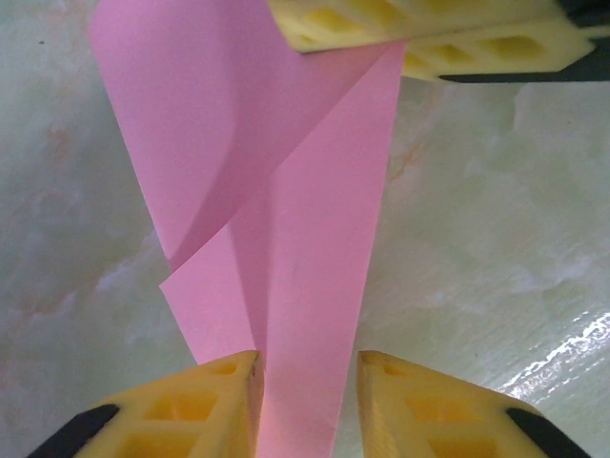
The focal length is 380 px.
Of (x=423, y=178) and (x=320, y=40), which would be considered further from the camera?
(x=423, y=178)

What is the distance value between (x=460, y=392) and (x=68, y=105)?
0.529ft

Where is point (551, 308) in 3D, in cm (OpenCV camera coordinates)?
(7.3, 2.4, 10.9)

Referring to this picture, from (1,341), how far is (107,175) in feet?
0.252

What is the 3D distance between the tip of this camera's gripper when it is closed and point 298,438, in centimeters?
4.1

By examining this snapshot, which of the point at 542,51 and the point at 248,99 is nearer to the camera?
the point at 542,51

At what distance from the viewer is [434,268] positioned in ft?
0.381

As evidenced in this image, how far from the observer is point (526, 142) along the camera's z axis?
0.371ft

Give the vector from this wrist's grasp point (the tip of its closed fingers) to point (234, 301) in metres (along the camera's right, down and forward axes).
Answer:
(-0.024, -0.006, 0.026)

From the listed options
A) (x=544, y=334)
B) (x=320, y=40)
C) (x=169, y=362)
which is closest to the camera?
(x=320, y=40)

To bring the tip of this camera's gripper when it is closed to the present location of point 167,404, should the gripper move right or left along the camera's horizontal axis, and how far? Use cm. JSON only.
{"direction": "left", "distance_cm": 2.7}

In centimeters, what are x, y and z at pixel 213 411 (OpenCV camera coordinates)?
(-1.6, 3.1, 6.3)

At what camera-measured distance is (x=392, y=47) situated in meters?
0.072

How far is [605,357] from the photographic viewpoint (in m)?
0.106

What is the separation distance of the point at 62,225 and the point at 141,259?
0.118 feet

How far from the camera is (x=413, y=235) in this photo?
0.118m

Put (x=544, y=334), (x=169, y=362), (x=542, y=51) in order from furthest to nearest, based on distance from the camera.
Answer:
(x=169, y=362)
(x=544, y=334)
(x=542, y=51)

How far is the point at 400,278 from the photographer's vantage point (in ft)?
0.386

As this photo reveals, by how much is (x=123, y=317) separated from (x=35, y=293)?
0.039 metres

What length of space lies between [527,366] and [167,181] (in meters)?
0.131

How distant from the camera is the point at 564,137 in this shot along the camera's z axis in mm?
111

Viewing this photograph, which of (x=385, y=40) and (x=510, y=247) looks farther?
(x=510, y=247)

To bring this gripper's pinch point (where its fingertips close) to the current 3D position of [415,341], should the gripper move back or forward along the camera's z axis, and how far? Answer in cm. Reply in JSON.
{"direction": "forward", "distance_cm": 2.1}

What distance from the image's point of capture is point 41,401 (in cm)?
13.9

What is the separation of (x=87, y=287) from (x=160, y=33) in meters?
0.096

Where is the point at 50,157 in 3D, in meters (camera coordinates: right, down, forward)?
(-0.098, -0.027, 0.143)

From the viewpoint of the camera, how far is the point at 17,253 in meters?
0.144
